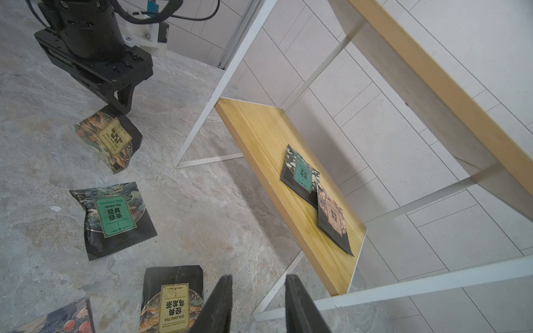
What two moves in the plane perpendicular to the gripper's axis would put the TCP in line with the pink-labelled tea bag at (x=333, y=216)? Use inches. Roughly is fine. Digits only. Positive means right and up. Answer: (4, -4)
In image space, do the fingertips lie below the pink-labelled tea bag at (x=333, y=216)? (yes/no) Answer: Yes.
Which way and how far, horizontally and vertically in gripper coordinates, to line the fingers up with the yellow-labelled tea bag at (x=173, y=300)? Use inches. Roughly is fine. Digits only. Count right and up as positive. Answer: (-4, -6)
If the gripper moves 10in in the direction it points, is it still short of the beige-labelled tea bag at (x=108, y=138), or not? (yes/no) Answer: No.
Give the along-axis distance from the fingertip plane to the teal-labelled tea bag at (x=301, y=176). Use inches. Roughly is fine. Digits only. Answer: 8
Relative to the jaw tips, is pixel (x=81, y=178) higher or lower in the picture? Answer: Higher.
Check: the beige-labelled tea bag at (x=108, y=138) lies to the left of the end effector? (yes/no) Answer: Yes.
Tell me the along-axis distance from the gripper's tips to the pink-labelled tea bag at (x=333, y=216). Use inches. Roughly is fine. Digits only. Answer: 7
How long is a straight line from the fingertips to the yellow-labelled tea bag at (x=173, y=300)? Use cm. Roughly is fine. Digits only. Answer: 21
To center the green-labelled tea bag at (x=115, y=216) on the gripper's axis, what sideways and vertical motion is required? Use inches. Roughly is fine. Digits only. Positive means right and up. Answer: (-8, -3)
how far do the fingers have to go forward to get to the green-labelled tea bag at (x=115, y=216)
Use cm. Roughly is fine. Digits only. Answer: 14
